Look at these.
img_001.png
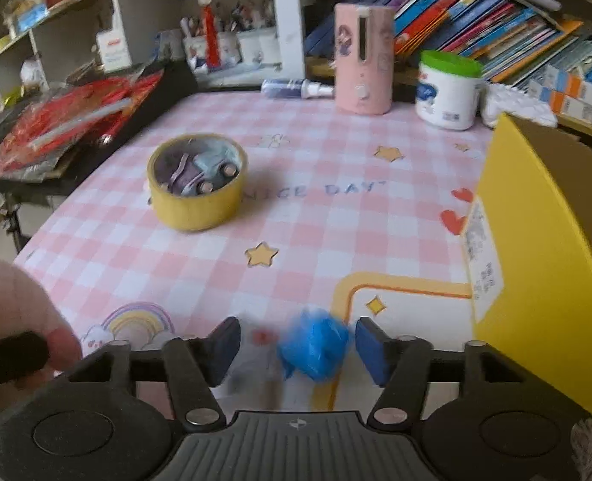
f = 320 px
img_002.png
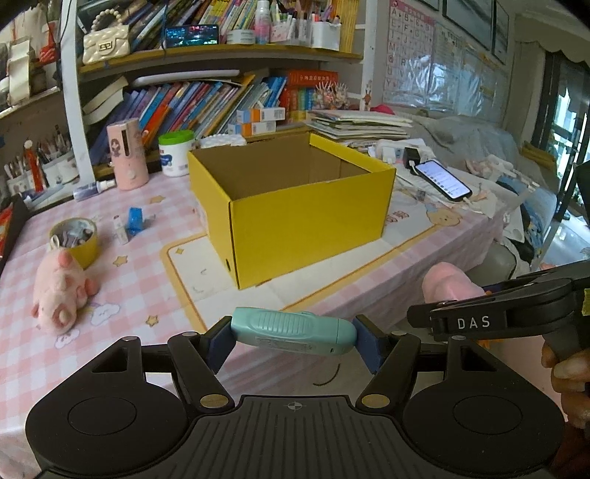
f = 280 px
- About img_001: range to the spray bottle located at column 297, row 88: 18.6 in
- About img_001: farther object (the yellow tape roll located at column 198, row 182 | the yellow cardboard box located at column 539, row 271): the yellow tape roll
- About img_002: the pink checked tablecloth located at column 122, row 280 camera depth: 12.8 in
